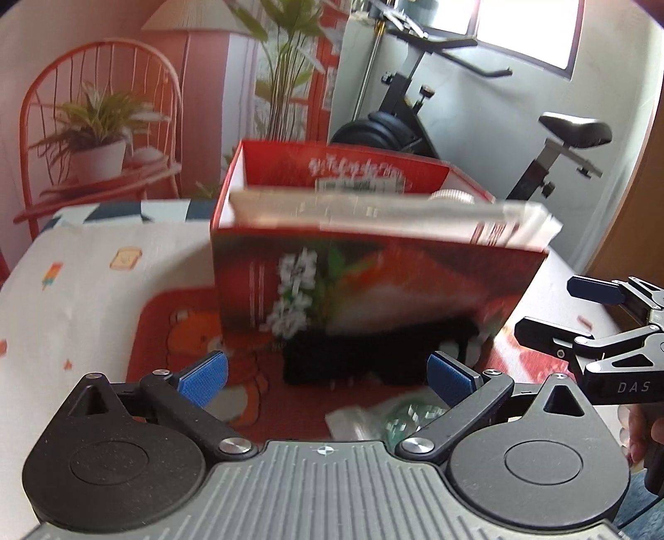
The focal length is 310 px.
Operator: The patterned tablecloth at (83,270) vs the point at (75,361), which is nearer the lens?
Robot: The point at (75,361)
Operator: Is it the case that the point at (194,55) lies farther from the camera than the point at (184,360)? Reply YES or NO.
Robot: YES
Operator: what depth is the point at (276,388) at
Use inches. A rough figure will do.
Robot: About 10 inches
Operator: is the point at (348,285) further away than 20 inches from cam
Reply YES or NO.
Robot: NO
